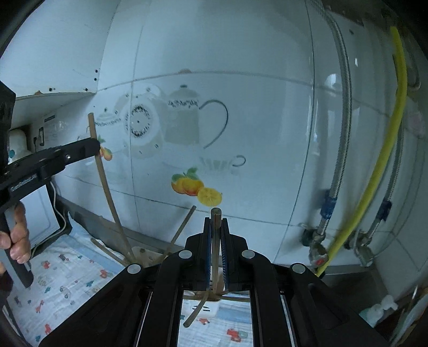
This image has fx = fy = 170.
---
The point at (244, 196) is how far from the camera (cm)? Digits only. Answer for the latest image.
28.1
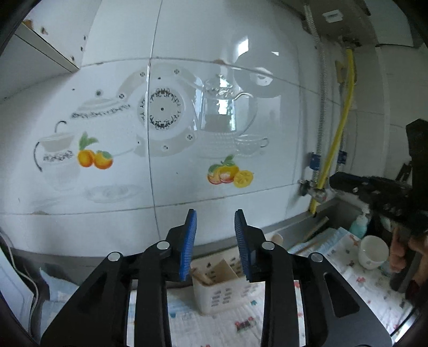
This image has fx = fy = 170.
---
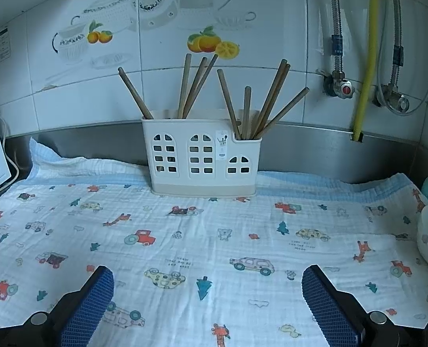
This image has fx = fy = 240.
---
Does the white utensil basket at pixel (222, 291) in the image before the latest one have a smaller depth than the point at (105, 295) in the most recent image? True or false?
False.
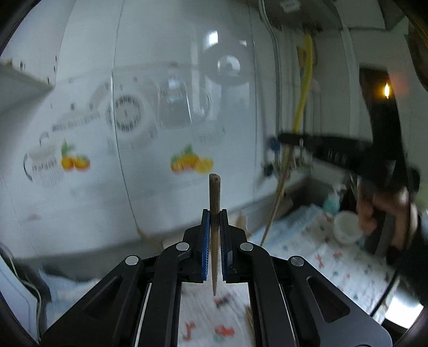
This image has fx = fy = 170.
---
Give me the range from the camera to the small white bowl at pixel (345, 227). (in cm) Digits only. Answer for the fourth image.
41.4
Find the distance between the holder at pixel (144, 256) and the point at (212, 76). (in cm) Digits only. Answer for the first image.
35.5
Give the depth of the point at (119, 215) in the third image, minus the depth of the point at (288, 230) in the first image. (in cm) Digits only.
9.7
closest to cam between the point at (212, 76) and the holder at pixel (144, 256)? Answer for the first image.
point at (212, 76)
